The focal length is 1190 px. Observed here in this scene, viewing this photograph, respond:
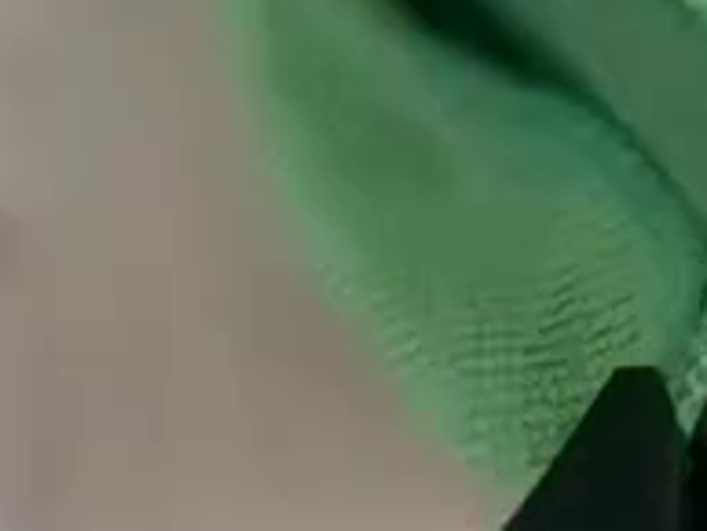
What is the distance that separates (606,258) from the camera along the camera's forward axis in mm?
127

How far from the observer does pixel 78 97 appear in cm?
17.7

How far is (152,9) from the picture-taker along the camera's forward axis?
0.178 m

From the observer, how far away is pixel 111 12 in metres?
0.177

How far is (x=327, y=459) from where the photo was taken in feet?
0.585

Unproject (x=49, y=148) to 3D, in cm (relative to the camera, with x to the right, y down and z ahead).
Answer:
(-4.2, -1.7, 17.8)

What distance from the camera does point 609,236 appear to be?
12.8cm

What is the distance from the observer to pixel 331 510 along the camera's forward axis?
0.179 m

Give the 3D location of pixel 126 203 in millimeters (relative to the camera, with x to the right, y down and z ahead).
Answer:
(-31, -9, 178)

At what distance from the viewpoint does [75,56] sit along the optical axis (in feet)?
0.583

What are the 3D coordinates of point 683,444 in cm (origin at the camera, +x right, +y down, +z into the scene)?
(2.4, 1.3, 8.4)

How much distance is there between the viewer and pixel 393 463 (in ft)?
0.586
